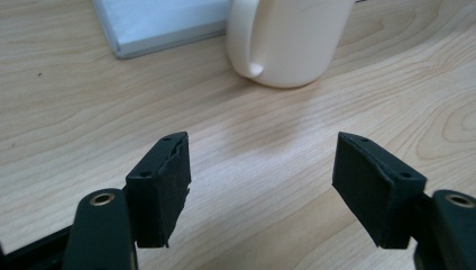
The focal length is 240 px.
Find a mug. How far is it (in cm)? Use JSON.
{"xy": [283, 32], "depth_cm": 14.5}
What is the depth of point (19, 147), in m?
0.142
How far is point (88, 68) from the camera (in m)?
0.182
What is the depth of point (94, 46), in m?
0.195
